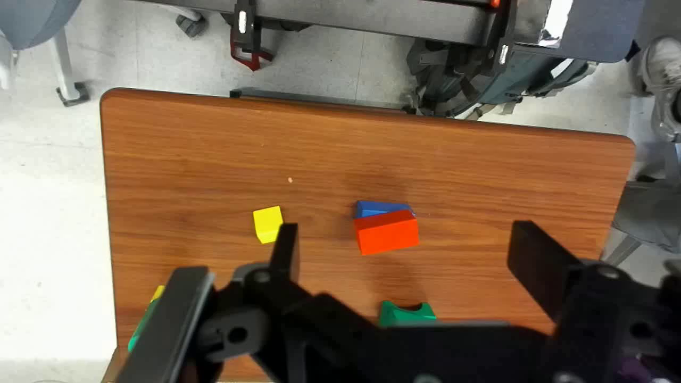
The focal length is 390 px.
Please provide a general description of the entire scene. The view looks down on a wood-grain tabletop on which several coloured blocks, including yellow, blue, red-orange and green ones, are placed. Black gripper parts extend across the lower portion of the image. A pale floor, parts of chairs and a pair of shoes are visible around the table.
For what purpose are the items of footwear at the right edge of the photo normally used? Shoes are normally worn to protect and support the feet while walking.
How far away does the surface at (562,117) sit from the point where this was shot? 1.37 meters.
Compute the depth of the surface at (587,325) in camera coordinates. 0.09 meters.
the surface at (78,48) vs the surface at (132,121), which is further away The surface at (78,48).
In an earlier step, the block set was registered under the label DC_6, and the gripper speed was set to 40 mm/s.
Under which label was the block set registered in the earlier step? The block set was registered under the label DC_6.
So how far away from us is the green block at (395,314) in this picture? 0.47 meters.
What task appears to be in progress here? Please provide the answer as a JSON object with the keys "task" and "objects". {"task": "manipulating coloured blocks on a tabletop with a gripper", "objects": ["yellow block", "blue block", "red-orange block", "green blocks"]}
